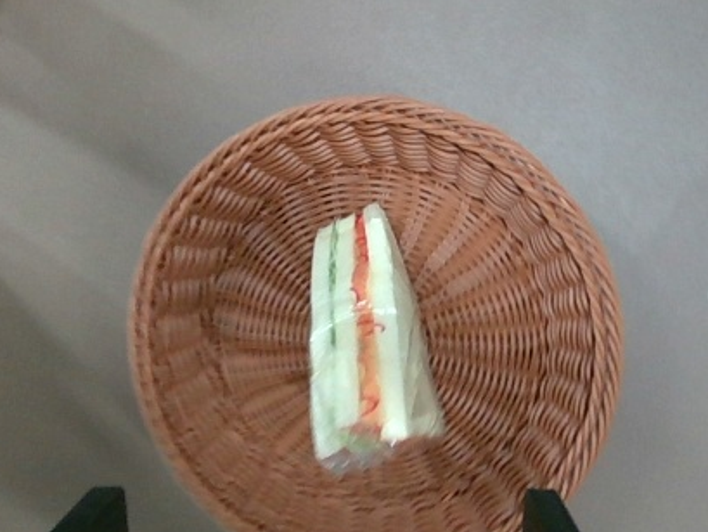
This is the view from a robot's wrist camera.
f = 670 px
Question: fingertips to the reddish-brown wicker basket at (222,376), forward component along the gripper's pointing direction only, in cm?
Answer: 28.4 centimeters.

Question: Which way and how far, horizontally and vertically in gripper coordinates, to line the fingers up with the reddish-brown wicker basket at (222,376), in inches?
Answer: Left 3.6 inches, down 2.3 inches.

